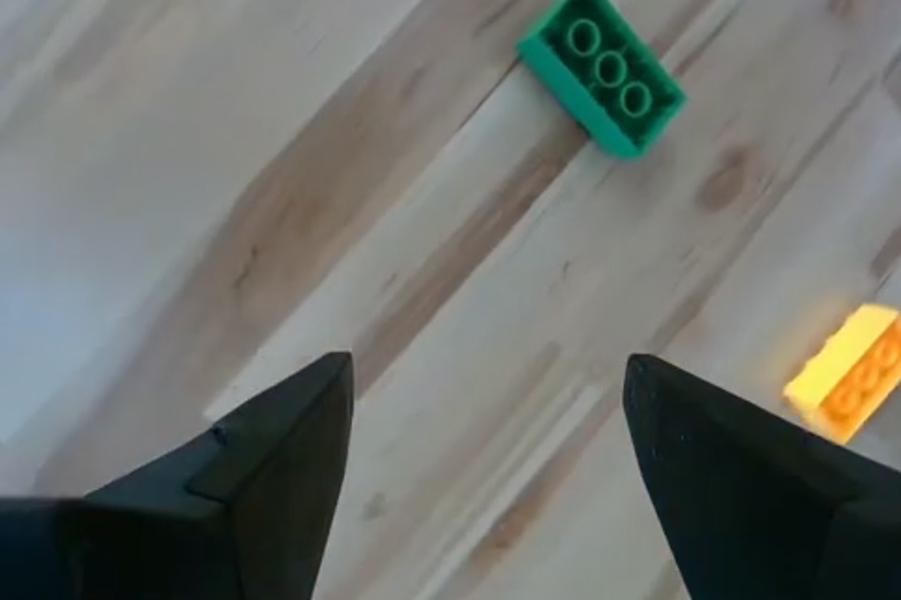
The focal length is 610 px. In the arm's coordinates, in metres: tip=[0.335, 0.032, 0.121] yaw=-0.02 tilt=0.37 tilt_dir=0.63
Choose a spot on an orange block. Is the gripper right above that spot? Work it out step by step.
Orange block: at (840, 388)
Going straight down, the gripper lands at: (371, 286)
Error right in the picture ≈ 0.227 m
Error up in the picture ≈ -0.058 m
Picture right, in the arm's axes = (cos(yaw), sin(yaw)) = (cos(-0.02), sin(-0.02)) = (1.000, -0.020)
Picture up, in the arm's axes = (-sin(yaw), cos(yaw)) = (0.020, 1.000)
Move = error right · picture right + error up · picture up = 0.227 · (1.000, -0.020) + (-0.058) · (0.020, 1.000) = (0.226, -0.063) m
Goal = tip + move = (0.335, 0.032) + (0.226, -0.063) = (0.561, -0.031) m
Distance to move = √(0.226² + (-0.063)²) = 0.235 m
Lined up (within 0.02 m)? 0.235 ≥ 0.02, so no
